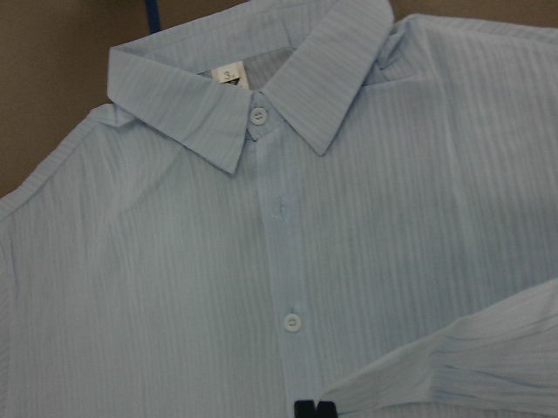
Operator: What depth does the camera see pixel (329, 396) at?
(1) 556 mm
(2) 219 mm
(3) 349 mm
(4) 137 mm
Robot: (2) 219 mm
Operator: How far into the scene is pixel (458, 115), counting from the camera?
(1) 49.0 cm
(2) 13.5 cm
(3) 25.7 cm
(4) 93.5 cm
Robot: (3) 25.7 cm
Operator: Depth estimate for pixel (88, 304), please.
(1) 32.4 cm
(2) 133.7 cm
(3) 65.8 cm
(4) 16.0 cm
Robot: (1) 32.4 cm
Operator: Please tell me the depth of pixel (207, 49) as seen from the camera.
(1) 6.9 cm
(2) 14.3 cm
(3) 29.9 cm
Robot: (3) 29.9 cm
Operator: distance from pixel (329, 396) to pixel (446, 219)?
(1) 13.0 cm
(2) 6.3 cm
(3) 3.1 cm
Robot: (1) 13.0 cm
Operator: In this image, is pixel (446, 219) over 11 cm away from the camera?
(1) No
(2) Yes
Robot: (2) Yes
